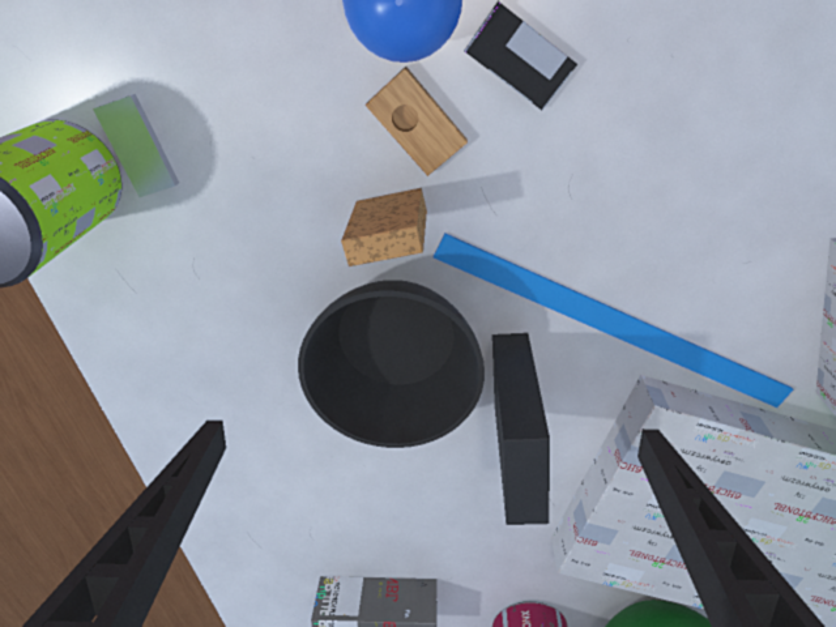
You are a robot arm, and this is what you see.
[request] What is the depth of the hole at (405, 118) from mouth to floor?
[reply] Roughly 0.9 cm.
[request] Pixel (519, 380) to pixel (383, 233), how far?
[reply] Roughly 14.0 cm.
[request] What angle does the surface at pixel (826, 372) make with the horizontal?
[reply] Roughly 90 degrees.
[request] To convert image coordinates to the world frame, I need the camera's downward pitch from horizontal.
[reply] Roughly 62 degrees.
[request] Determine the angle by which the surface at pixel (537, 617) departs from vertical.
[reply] Roughly 0 degrees.
